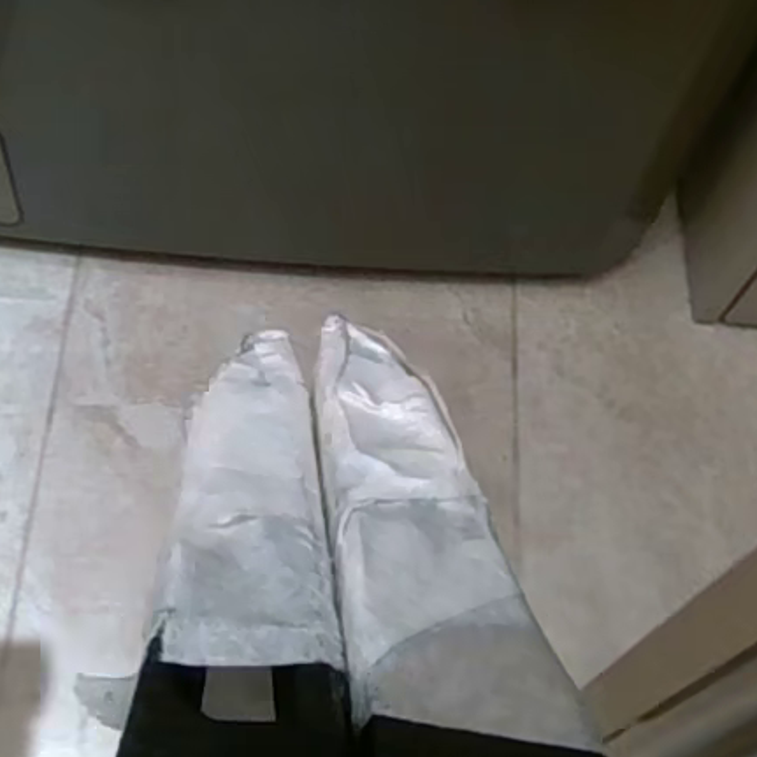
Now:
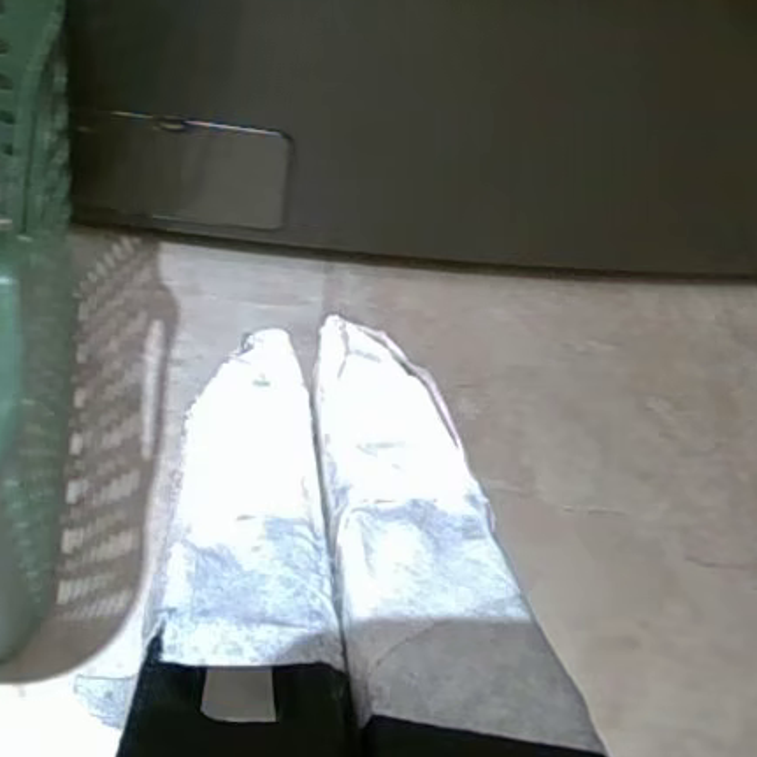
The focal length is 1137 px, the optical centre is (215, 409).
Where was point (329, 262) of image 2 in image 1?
[78, 257]
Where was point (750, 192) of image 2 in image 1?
[465, 189]
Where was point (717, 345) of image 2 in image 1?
[460, 343]
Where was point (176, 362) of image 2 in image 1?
out of view
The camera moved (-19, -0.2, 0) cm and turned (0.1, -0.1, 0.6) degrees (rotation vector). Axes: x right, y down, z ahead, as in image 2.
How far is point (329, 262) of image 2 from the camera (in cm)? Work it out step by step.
In image 1: (78, 257)
Lens distortion: small
Without the rotation = (78, 257) rotated by (-0.1, 0.1, -0.6) degrees = (78, 260)
Shift in x = 78 − 329 = -251 px
Pixels from centre = 78 − 215 = -137 px
Depth = (focal length × move right − pixels from centre × move ahead) / shift = (1137 × (-19) − (-137) × 0) / (-251) = (-21603 − 0) / (-251) = -21603 / (-251) = 86.1 cm
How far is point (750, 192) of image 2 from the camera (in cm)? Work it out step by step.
In image 1: (465, 189)
Lens distortion: small
Without the rotation = (465, 189) rotated by (-0.1, 0.1, -0.6) degrees = (465, 188)
Shift in x = 465 − 750 = -285 px
Pixels from centre = 465 − 215 = 250 px
Depth = (focal length × move right − pixels from centre × move ahead) / shift = (1137 × (-19) − 250 × 0) / (-285) = (-21603 − 0) / (-285) = -21603 / (-285) = 75.8 cm
